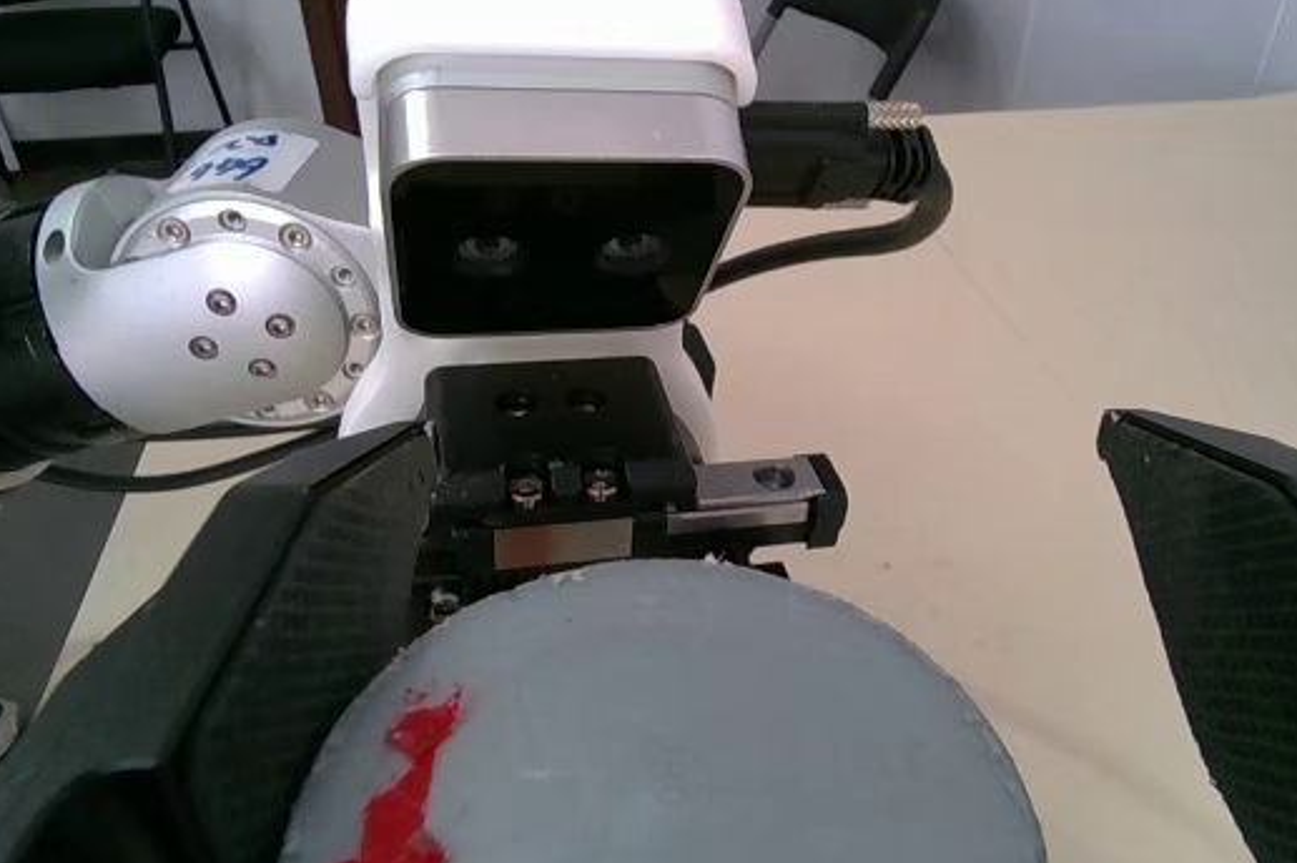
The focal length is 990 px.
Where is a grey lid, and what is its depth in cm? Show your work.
Location: (703, 776)
Edge pixels: (312, 772), (1017, 772)
Size in pixels = 1017 - 312 = 705 px
Actual size: about 4.9 cm
Distance from the camera = focal length * actual size / size in pixels = 990 * 4.9 / 705 = 6.9 cm
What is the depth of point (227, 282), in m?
0.20
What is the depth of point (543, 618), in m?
0.07
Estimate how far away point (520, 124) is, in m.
0.11
